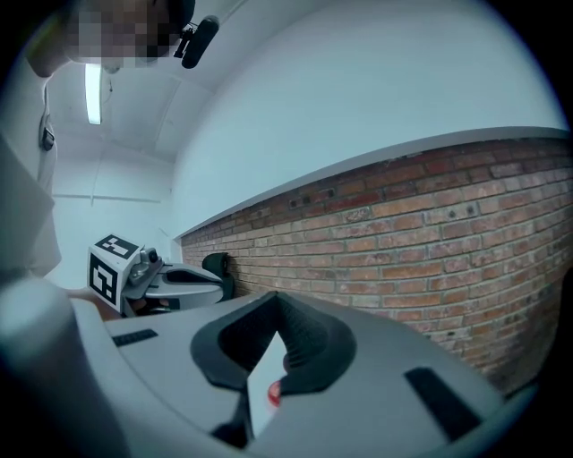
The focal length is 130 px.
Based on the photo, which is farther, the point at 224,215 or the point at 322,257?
the point at 224,215

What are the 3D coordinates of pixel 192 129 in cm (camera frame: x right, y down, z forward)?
(-133.9, -140.8, 145.2)

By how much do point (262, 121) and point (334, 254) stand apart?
2.421 feet

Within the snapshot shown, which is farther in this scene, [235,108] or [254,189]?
[235,108]

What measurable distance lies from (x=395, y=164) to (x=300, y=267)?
0.586m

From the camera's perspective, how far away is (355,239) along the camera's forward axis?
0.485 metres

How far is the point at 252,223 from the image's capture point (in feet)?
2.712

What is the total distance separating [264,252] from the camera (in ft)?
2.514

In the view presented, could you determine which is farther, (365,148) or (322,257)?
(322,257)

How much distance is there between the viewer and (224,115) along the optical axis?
86.1 centimetres

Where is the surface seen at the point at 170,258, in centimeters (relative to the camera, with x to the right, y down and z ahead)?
(-185.8, 50.8, 177.1)

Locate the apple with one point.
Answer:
(272, 393)

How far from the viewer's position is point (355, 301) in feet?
1.544

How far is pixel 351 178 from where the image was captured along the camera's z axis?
0.491 meters

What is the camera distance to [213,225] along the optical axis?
45.47 inches

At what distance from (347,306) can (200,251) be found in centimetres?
151.0

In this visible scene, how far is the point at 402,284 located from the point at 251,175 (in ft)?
2.576

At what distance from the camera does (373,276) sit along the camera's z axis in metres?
0.438
